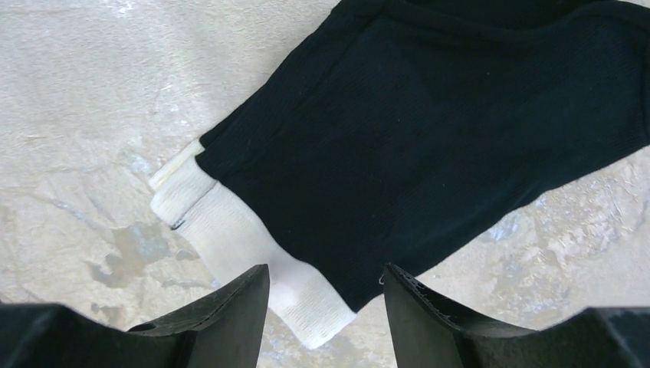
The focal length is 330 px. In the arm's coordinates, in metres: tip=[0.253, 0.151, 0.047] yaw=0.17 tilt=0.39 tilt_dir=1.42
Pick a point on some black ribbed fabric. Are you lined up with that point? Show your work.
Black ribbed fabric: at (459, 113)
Where the gripper would land: (317, 232)
Error right in the image ≈ 0.071 m
Error up in the image ≈ 0.062 m
Image right, in the arm's axes = (cos(yaw), sin(yaw)) = (cos(0.17), sin(0.17)) = (0.986, 0.169)
Image up, in the arm's axes = (-sin(yaw), cos(yaw)) = (-0.169, 0.986)
Move = error right × image right + error up × image up = 0.071 × (0.986, 0.169) + 0.062 × (-0.169, 0.986) = (0.060, 0.073) m
New position = tip + move = (0.253, 0.151) + (0.060, 0.073) = (0.313, 0.224) m
Length of the move = √(0.060² + 0.073²) = 0.094 m
Lined up (within 0.02 m)? 0.094 ≥ 0.02, so no
